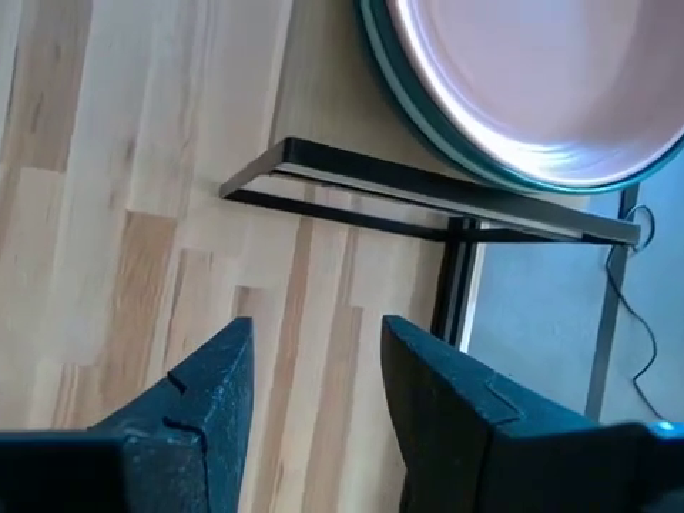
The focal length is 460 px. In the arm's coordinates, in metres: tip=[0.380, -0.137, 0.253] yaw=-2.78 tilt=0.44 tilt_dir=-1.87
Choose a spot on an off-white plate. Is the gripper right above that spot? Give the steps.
Off-white plate: pixel (569, 80)
Where the gripper would land: (199, 274)
Error right in the picture ≈ 0.157 m
Error up in the picture ≈ 0.103 m
Picture right, in the arm's axes = (cos(yaw), sin(yaw)) = (cos(-2.78), sin(-2.78)) = (-0.935, -0.354)
Picture up, in the arm's axes = (-sin(yaw), cos(yaw)) = (0.354, -0.935)
Move = error right · picture right + error up · picture up = 0.157 · (-0.935, -0.354) + 0.103 · (0.354, -0.935) = (-0.110, -0.152) m
New position = tip + move = (0.380, -0.137) + (-0.110, -0.152) = (0.270, -0.289) m
Distance to move = √((-0.110)² + (-0.152)²) = 0.188 m
Lined up (within 0.02 m)? 0.188 ≥ 0.02, so no
